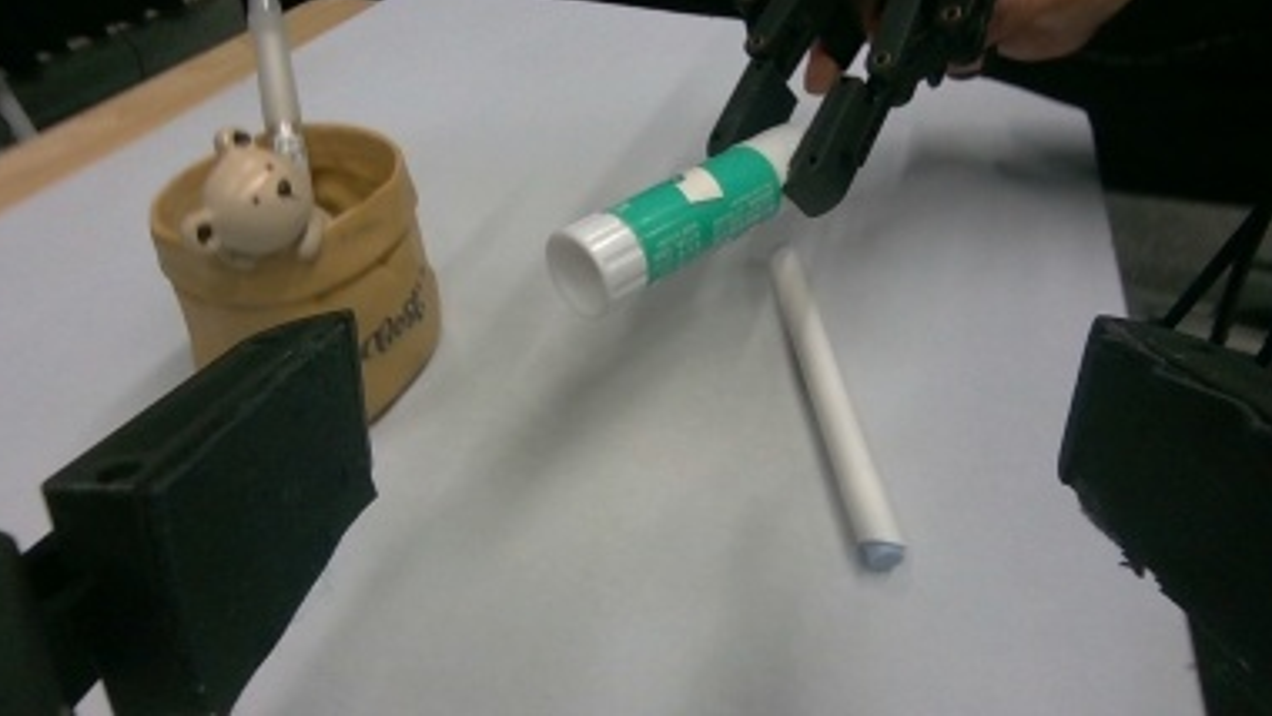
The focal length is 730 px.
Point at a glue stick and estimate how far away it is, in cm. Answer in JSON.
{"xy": [637, 239], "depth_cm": 18.7}
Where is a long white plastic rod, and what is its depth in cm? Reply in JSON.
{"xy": [855, 473], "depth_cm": 22.4}
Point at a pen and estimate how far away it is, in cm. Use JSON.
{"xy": [262, 5], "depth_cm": 24.1}
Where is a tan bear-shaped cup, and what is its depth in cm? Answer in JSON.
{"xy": [292, 262], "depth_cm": 20.0}
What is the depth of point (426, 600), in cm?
20.5
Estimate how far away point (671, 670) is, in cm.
19.1
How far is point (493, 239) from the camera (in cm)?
33.2
